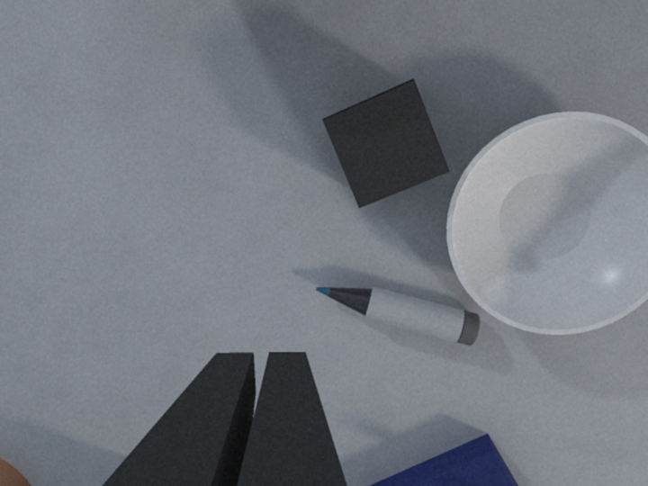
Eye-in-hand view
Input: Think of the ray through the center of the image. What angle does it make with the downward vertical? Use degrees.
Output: 14
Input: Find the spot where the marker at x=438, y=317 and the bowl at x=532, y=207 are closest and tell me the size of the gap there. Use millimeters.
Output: 15
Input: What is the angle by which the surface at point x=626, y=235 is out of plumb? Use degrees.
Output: 49
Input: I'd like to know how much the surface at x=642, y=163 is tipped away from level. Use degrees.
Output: 58
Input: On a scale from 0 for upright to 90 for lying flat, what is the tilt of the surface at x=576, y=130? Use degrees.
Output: 38
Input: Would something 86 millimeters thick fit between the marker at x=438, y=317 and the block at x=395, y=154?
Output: No
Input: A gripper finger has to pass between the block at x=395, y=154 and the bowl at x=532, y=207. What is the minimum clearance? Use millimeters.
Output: 7
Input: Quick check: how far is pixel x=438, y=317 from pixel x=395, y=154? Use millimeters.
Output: 90
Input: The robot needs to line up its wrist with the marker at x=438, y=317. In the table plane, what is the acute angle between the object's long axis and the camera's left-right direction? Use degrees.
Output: 13
